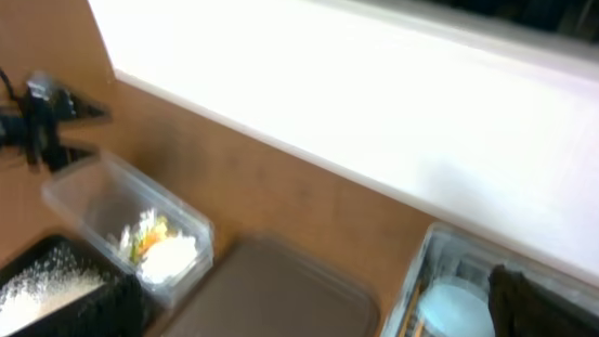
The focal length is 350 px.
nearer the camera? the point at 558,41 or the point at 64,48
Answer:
point at 558,41
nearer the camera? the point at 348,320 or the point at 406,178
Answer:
point at 348,320
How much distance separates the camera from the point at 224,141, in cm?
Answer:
91.0
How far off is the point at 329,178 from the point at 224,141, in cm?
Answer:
29.0
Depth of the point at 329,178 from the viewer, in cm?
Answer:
83.0
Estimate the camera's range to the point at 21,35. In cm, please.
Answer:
85.0
